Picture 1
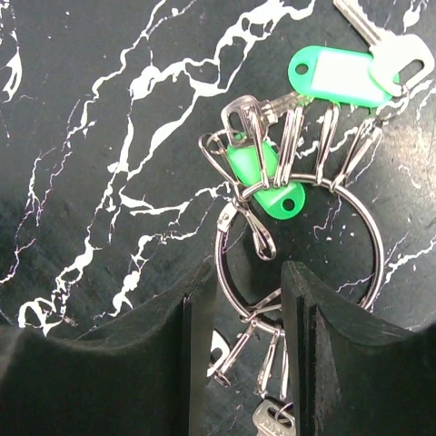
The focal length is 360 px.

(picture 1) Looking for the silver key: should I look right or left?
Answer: Right
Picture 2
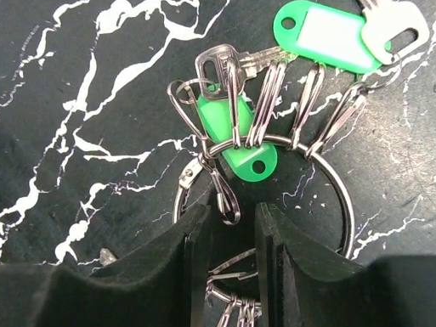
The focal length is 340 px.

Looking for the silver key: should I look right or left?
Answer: Right
